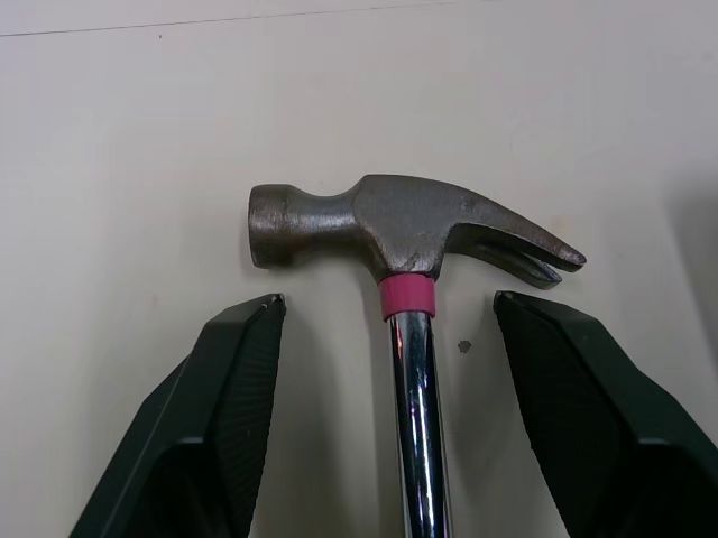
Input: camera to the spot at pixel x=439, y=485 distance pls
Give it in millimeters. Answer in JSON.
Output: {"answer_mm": 83}
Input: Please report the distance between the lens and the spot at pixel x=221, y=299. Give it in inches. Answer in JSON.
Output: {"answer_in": 4.3}
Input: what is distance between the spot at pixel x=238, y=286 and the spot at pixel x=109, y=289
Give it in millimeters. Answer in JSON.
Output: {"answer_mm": 32}
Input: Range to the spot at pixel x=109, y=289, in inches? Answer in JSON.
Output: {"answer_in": 4.3}
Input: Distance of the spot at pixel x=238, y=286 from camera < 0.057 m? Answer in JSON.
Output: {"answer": false}
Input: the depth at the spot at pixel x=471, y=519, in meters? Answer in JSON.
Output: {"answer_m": 0.090}
